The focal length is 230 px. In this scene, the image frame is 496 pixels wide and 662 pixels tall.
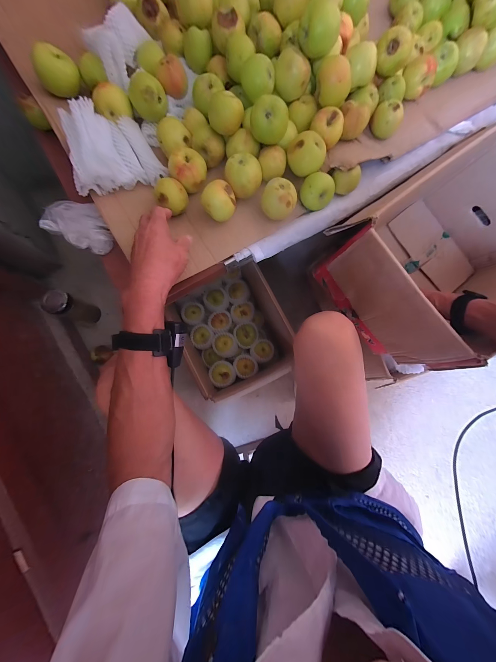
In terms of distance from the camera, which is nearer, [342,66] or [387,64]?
[342,66]

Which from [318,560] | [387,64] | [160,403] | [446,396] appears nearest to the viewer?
[318,560]

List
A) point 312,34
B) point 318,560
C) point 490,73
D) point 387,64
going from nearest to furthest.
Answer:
point 318,560, point 312,34, point 387,64, point 490,73

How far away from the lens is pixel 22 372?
567 millimetres

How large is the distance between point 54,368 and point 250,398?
1.981ft

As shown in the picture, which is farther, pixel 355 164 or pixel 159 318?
pixel 355 164

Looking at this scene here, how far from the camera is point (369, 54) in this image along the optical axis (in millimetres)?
406

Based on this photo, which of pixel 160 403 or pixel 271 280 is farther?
pixel 271 280

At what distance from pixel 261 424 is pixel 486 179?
0.878 m

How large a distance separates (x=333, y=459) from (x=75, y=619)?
33.7 cm

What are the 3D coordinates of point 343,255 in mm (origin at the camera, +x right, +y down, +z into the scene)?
(166, -131, 403)

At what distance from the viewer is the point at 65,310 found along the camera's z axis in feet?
2.235

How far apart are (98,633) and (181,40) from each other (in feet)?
2.763

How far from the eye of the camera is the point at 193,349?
0.723 meters

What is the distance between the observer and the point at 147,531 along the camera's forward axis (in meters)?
0.226

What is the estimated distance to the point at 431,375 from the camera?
83.7 cm

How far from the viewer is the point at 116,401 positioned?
284 millimetres

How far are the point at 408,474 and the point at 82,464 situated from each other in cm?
98.2

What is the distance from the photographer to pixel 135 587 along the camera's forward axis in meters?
0.193

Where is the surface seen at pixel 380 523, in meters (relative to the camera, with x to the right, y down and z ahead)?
(0.156, 0.227, 0.273)

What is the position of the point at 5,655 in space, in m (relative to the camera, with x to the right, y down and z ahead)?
(-0.332, 0.445, 0.317)

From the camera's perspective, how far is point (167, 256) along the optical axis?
30.9 cm

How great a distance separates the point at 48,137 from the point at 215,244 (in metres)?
0.425
